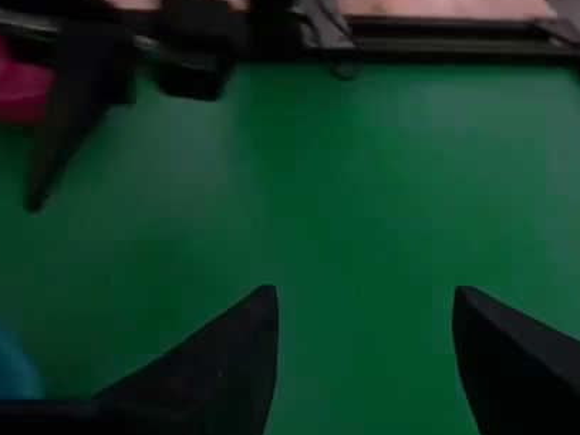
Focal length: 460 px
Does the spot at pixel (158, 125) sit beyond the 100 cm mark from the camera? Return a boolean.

False

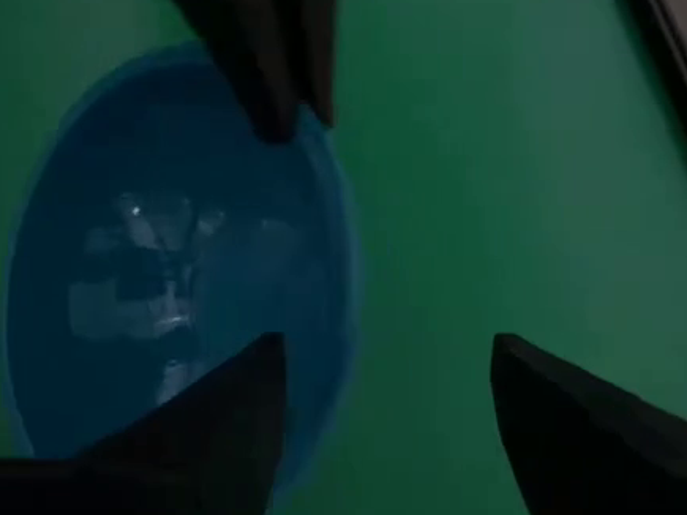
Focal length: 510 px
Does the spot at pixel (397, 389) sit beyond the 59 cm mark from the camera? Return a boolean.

False

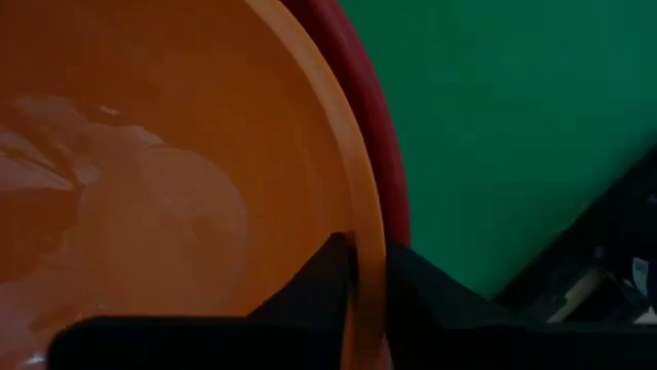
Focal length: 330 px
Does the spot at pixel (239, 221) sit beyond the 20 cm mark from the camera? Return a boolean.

False

